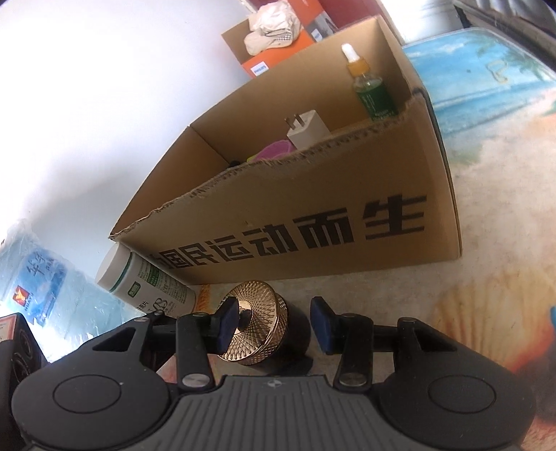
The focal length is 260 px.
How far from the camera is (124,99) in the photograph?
31.89 inches

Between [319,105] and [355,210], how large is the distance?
0.703 feet

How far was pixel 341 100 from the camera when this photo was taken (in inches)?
10.88

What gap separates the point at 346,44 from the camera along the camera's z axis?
0.663ft

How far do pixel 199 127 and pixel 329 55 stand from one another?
8.31 inches

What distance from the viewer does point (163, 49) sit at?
945 millimetres

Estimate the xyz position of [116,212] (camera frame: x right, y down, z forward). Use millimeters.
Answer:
(-531, -48, 769)

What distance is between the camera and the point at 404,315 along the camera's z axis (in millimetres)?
137

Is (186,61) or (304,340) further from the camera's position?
(186,61)

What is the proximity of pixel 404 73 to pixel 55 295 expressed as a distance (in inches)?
24.79

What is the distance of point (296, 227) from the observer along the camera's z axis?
146 mm

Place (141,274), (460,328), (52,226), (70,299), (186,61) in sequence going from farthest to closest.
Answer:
(186,61) → (52,226) → (70,299) → (141,274) → (460,328)

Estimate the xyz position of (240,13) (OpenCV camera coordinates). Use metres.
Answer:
(-0.249, -1.450, 1.384)

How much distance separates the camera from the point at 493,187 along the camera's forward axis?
0.464ft

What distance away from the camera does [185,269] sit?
0.824ft

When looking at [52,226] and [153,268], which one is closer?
[153,268]

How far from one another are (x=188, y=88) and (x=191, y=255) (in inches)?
43.18
